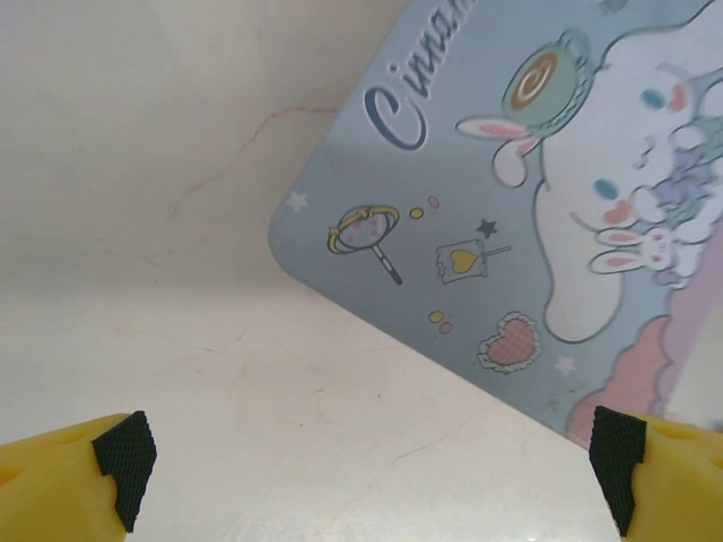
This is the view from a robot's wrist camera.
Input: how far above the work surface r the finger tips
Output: 4.2 inches.
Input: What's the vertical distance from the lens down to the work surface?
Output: 8.0 inches.
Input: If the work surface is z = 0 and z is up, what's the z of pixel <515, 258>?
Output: 3.0 inches.
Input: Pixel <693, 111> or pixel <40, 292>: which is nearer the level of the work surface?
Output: Pixel <40, 292>.
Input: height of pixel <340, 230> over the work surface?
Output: 3.0 inches.
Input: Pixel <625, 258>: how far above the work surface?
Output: 3.0 inches.
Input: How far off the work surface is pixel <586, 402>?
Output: 2.9 inches.
